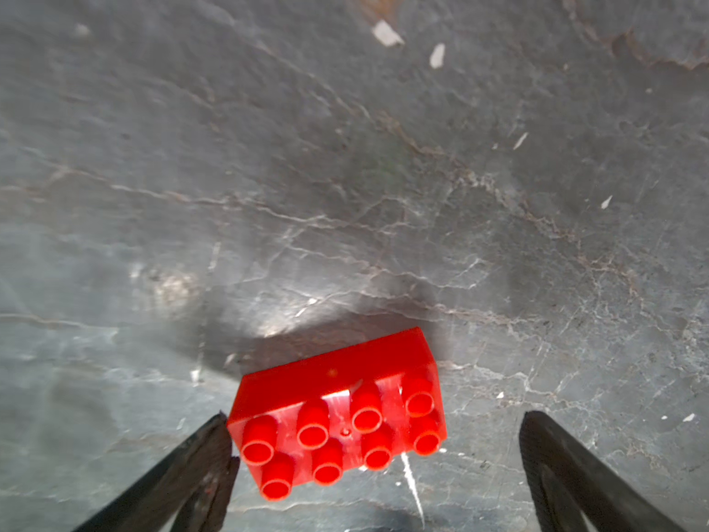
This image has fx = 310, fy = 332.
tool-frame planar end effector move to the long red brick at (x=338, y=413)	Left 0.013 metres / up 0.009 metres
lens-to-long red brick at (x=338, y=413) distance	0.092 metres
